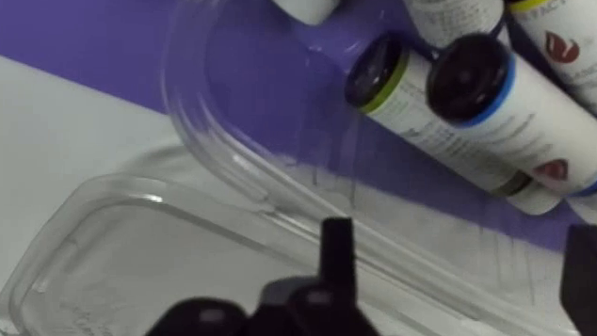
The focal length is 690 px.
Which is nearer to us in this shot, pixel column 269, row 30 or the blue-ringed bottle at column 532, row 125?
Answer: blue-ringed bottle at column 532, row 125
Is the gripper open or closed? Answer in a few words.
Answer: It is open.
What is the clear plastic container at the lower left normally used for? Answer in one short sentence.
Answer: It is used to hold or store things.
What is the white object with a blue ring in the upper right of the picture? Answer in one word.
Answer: Bottle
